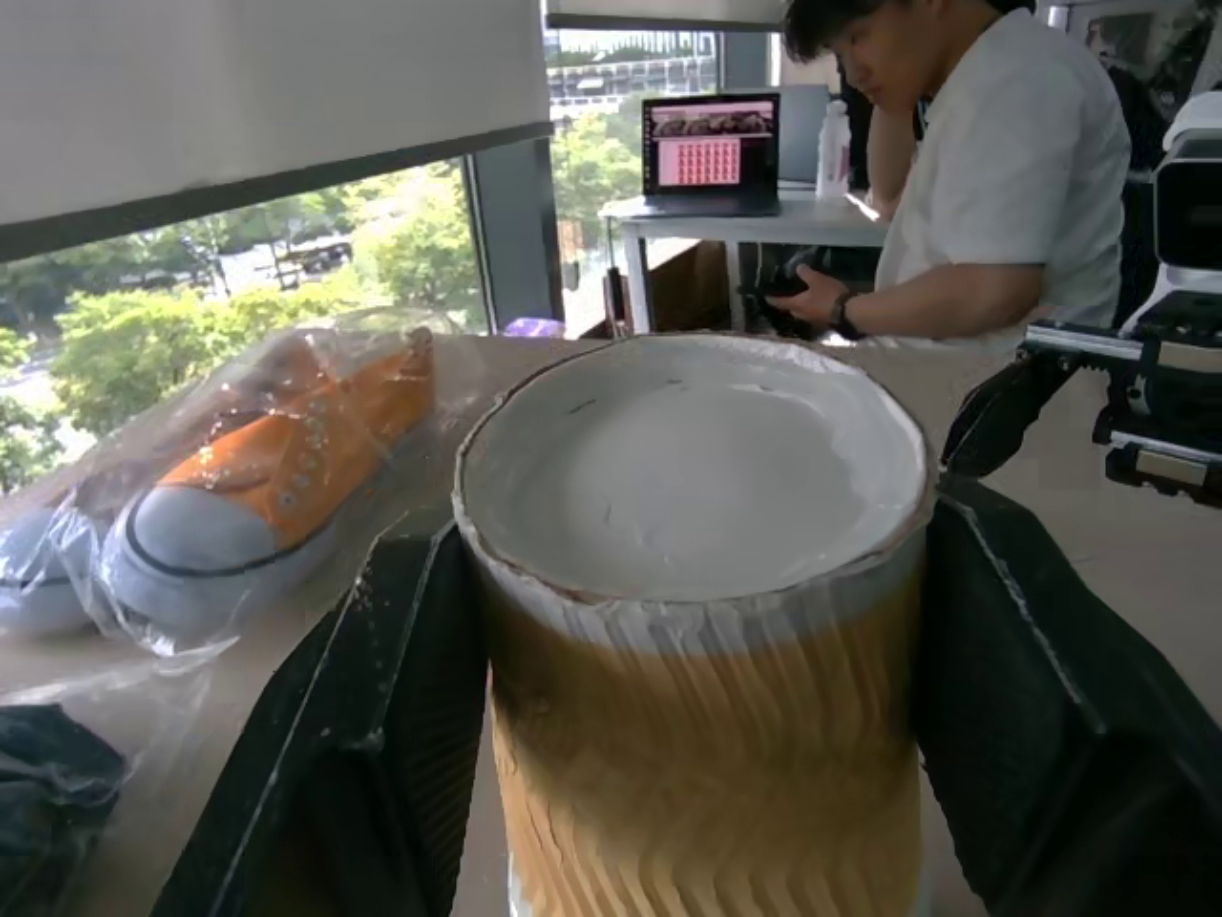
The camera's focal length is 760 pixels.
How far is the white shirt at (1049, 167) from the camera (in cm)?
83.8
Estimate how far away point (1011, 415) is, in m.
0.229
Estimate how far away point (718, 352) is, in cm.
10.6
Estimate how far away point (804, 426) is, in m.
0.093
